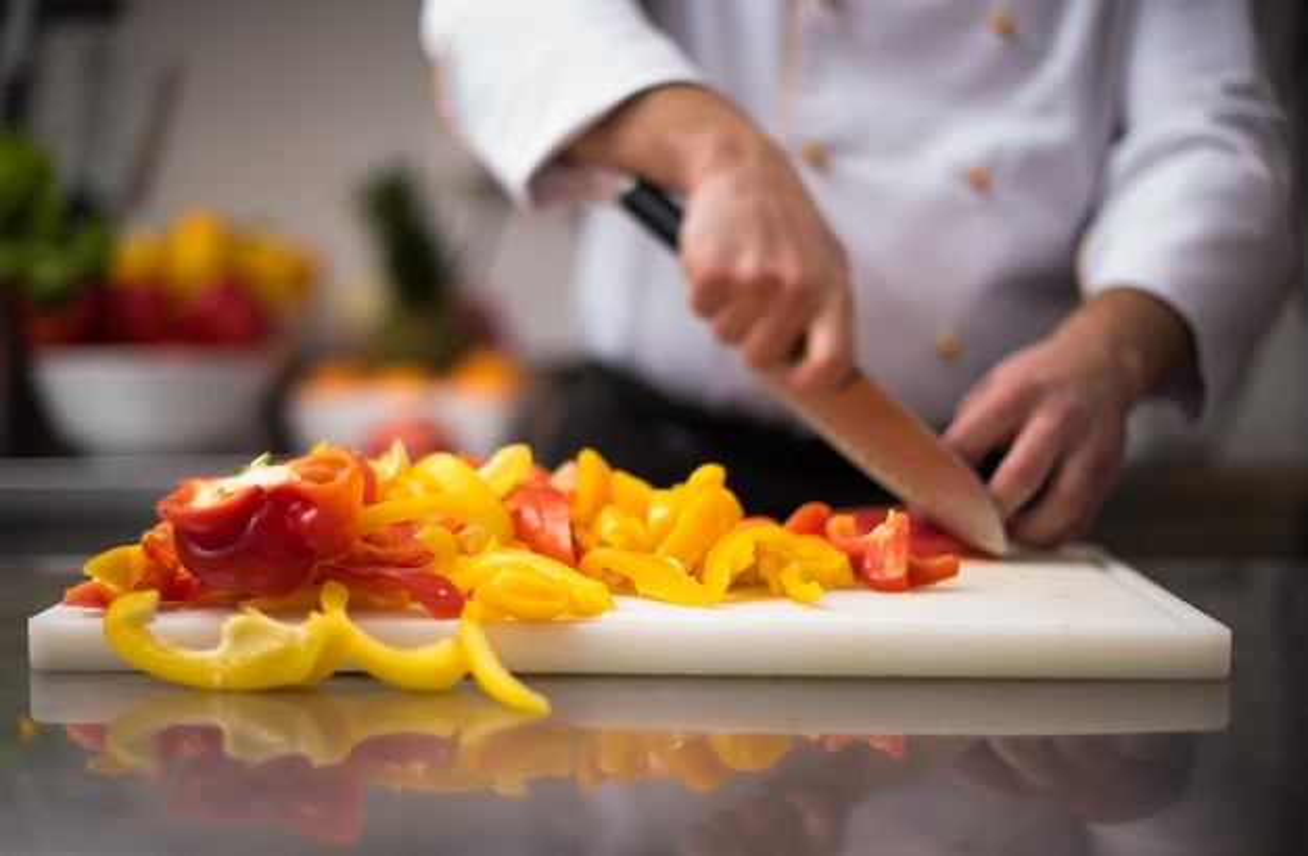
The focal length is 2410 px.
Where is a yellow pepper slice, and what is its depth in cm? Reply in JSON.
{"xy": [232, 654], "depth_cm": 101.5}
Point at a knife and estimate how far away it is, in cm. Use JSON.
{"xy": [870, 426], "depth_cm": 129.9}
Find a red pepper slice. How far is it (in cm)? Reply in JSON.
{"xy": [268, 520], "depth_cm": 104.0}
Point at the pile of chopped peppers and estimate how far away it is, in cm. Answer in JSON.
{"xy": [458, 558], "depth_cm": 110.7}
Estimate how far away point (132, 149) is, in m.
2.664
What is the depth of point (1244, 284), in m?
1.396
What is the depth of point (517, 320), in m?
2.774
